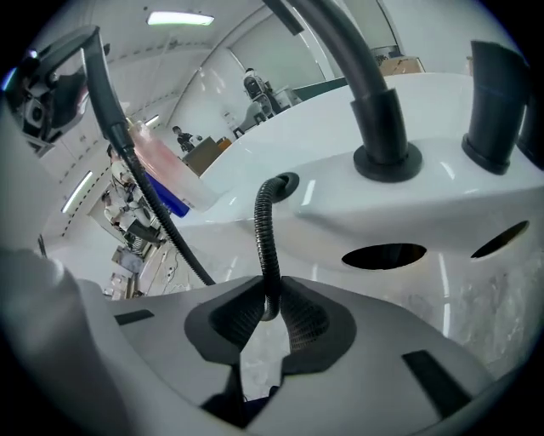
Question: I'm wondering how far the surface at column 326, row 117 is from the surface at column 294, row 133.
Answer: 19.4 centimeters.

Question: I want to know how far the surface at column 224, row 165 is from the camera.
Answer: 70.8 centimeters.

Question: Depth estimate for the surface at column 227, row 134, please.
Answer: 387.8 centimeters.

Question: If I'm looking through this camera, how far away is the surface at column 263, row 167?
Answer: 84.3 centimeters.

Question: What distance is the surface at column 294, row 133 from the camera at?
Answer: 65.0 centimeters.

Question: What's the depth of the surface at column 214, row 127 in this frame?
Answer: 373.7 centimeters.

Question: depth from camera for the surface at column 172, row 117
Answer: 368.8 centimeters.

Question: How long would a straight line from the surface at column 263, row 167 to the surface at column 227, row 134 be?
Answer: 413.8 centimeters.

